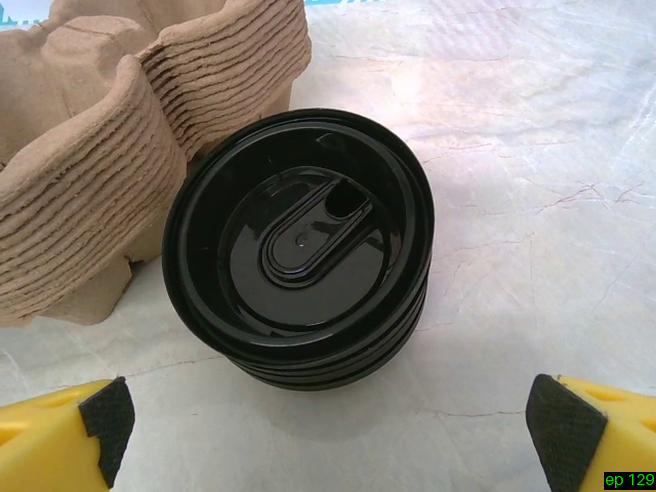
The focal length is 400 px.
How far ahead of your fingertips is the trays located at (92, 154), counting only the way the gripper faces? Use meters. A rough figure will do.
0.06 m
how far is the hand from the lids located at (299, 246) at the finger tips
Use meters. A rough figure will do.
0.06 m
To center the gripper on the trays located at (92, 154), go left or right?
Left
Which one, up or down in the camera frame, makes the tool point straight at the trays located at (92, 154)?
Up
